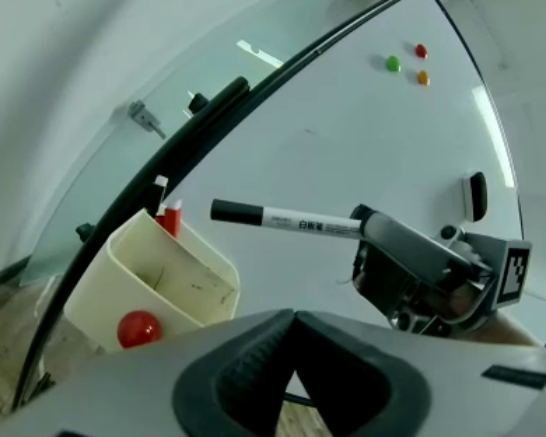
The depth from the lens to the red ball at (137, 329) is 0.120 m.
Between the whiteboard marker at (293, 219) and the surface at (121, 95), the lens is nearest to the whiteboard marker at (293, 219).
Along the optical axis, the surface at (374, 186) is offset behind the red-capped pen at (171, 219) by 0.094 m.
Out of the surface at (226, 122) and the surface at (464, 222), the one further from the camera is the surface at (464, 222).
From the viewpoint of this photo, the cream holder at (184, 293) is 0.182 m away.
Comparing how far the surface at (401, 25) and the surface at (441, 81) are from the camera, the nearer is the surface at (401, 25).
